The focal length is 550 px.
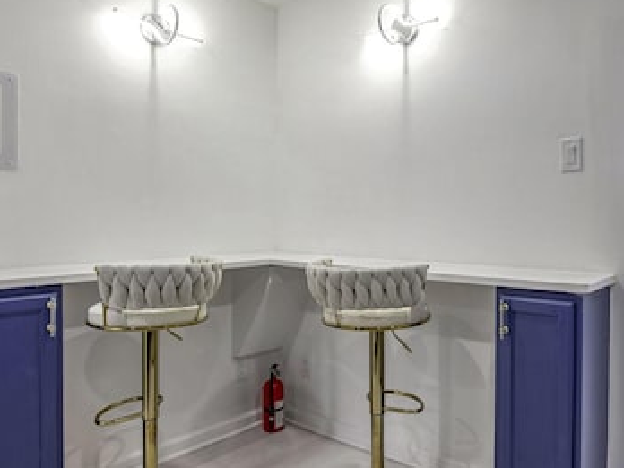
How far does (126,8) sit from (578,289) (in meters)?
2.31

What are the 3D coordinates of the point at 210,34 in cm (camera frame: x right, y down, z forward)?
(-51, -104, 297)

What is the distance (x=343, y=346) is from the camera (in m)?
2.93

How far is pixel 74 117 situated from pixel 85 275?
794 mm

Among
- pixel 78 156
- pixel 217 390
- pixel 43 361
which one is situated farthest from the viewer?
pixel 217 390

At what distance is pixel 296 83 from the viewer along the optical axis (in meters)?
3.17

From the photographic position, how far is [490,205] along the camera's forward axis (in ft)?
7.61

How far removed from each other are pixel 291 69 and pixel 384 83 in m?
0.69

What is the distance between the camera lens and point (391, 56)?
8.85ft

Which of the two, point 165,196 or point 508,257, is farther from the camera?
point 165,196

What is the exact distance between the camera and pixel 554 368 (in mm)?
1750

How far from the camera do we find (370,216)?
2.81 meters

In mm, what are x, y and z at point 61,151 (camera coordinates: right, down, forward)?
(-1025, -348, 2502)

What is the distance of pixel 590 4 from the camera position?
6.48 ft

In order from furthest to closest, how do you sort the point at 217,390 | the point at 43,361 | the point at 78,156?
the point at 217,390
the point at 78,156
the point at 43,361

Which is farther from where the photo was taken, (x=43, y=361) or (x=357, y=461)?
(x=357, y=461)

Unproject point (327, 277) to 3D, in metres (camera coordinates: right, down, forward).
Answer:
(0.06, 0.15, 1.94)

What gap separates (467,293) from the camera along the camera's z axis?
2.37 m

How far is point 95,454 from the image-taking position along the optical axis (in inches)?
102

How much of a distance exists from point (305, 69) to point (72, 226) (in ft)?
4.73

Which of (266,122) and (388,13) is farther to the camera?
(266,122)

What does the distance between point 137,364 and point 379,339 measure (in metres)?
1.23

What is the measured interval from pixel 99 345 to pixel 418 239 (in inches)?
59.5
